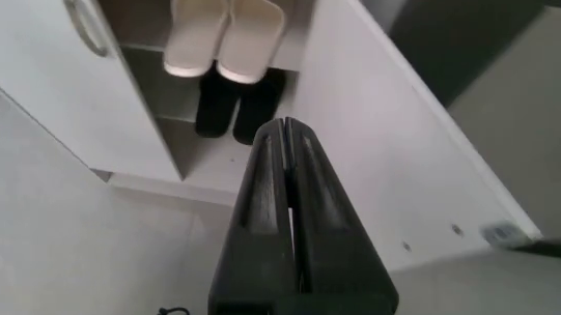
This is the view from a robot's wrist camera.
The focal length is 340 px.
how far away is the point at (135,270) from the camera in this shot
Options: 100.9 cm | 11.1 cm | 48.3 cm | 23.2 cm
100.9 cm
how far away is the point at (191,40) from the camera in this shot
Options: 14.1 cm | 28.0 cm | 110.1 cm | 55.5 cm
55.5 cm
how far away is the point at (45,246) from the camera in this shot
Options: 158.5 cm | 101.2 cm
101.2 cm
how far away is the point at (521,260) from the camera in this shot
Options: 110.9 cm | 198.6 cm
110.9 cm
how far away is the point at (94,281) from the camera in this shot
Options: 99.1 cm | 62.0 cm
99.1 cm
how far away is the point at (11,236) from the camera in this shot
Options: 101.5 cm | 48.7 cm
101.5 cm
